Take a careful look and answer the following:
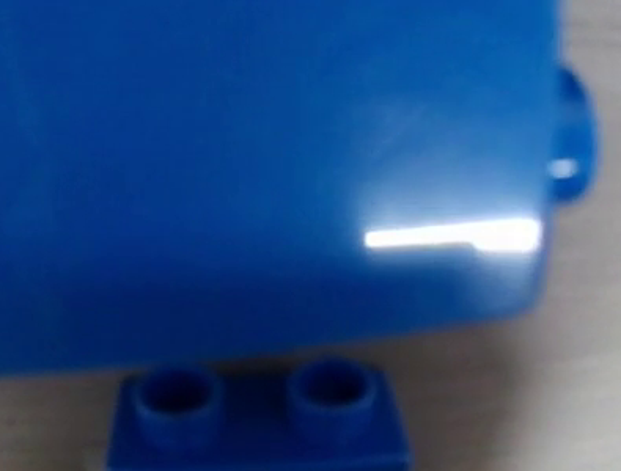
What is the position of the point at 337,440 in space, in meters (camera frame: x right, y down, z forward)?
(0.003, 0.021, 0.065)

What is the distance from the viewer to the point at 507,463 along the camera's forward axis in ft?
0.29

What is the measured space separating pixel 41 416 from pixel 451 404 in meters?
0.05

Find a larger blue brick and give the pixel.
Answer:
(173, 79)

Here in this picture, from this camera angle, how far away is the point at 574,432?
88 mm

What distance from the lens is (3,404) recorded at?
7.2 centimetres

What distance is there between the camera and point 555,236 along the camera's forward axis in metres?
0.07

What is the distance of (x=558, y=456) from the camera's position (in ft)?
0.30

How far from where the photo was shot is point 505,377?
81mm

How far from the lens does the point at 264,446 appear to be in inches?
2.53

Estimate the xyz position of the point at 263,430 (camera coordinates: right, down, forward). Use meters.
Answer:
(-0.005, 0.020, 0.066)

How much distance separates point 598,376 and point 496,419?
1.6 centimetres

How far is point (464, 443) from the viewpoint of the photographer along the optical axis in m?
0.09

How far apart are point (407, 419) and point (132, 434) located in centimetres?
3.5

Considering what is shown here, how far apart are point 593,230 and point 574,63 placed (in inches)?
0.80
